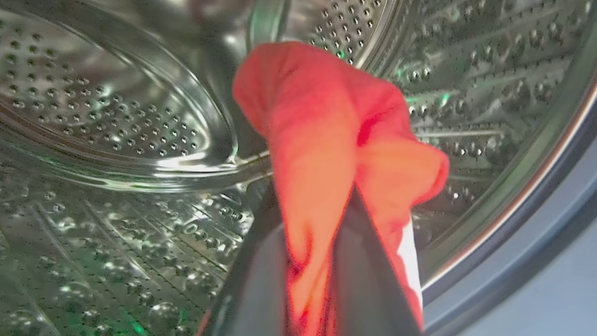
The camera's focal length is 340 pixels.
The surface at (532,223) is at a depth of 0.207 metres.
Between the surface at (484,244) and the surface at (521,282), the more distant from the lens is the surface at (484,244).
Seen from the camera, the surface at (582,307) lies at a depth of 0.170 metres.
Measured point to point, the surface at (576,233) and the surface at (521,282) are 0.043 metres apart.
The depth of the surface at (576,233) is 0.179 metres.
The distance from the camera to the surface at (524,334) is 0.188 metres.
